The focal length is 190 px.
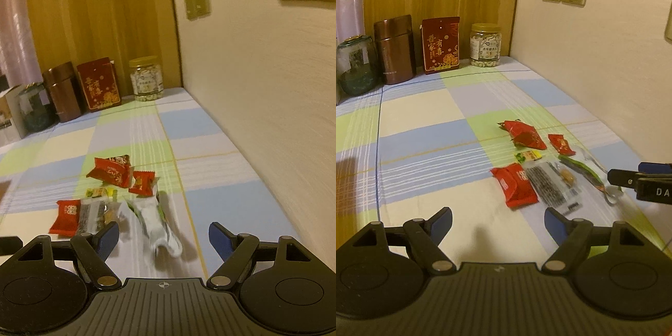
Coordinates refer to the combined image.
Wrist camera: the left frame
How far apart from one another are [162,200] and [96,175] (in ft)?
0.367

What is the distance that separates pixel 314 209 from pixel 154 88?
54.4cm

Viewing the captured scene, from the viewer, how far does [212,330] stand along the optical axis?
0.035 metres

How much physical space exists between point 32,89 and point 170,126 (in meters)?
0.488

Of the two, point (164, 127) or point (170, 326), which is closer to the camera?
point (170, 326)

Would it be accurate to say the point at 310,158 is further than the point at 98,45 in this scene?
No

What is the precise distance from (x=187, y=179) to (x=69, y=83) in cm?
50.5

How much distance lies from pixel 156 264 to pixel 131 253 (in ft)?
0.109

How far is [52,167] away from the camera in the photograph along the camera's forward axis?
372 millimetres

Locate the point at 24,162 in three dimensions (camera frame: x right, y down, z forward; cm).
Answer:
(-38.9, -2.2, 41.8)

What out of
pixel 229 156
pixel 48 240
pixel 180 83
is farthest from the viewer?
pixel 180 83

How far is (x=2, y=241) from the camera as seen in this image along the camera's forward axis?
0.122 metres

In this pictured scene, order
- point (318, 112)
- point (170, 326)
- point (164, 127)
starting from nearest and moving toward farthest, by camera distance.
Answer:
point (170, 326) < point (318, 112) < point (164, 127)

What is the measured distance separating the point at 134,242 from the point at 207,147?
0.219 meters

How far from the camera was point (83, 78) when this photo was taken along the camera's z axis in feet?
1.692

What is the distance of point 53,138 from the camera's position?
0.493m

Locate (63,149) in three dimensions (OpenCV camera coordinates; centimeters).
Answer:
(-25.3, -4.7, 42.4)

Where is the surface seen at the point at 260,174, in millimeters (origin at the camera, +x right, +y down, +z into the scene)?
(146, 9, 282)

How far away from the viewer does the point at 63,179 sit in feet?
1.091

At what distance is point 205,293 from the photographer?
50 mm

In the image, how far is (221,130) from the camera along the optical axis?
0.399m

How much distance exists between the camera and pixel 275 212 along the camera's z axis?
0.222m
